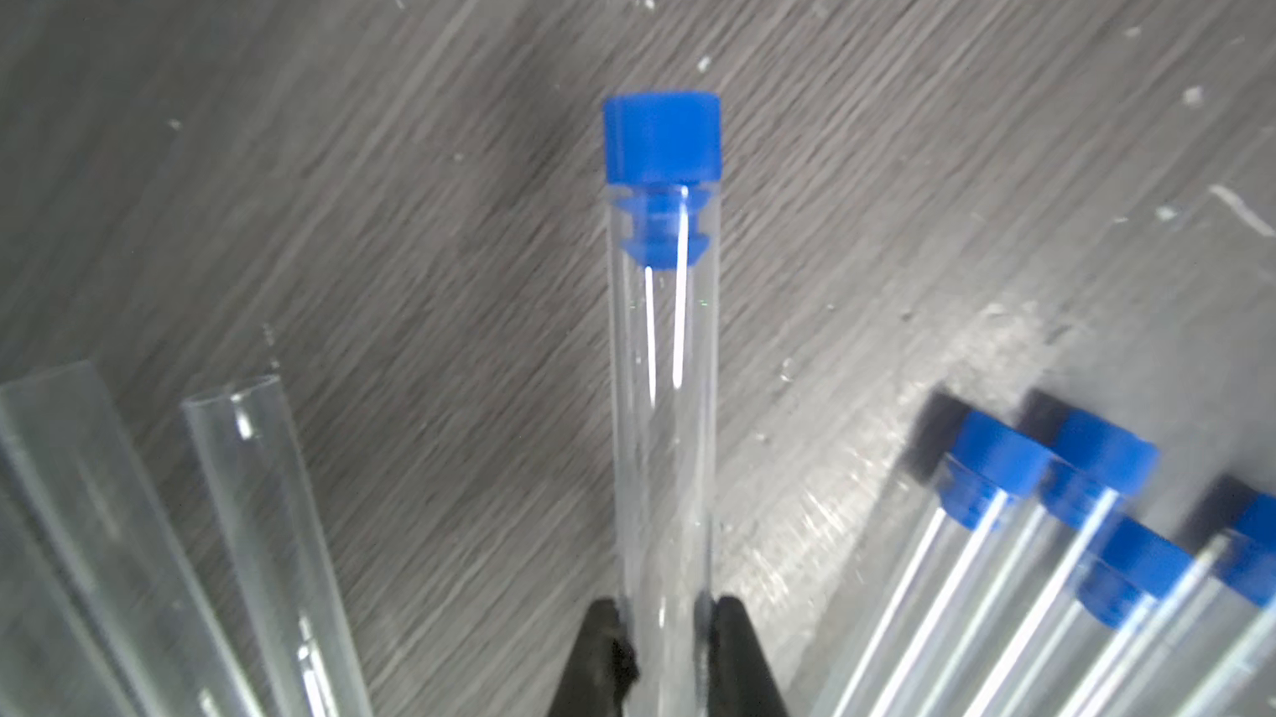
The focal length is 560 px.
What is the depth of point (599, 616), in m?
0.09
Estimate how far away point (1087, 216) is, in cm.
11.3
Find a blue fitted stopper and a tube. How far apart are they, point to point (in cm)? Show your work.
Blue fitted stopper: at (1140, 565), depth ≈ 11.4 cm
Tube: at (240, 422), depth ≈ 11.5 cm
Gap in the image plane ≈ 18.6 cm
Depth gap = 11.5 - 11.4 = 0.1 cm
Straight-line distance = √(gap in the image plane² + depth gap²) = √(18.6² + 0.1²) = 18.6 cm
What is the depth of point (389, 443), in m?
0.12
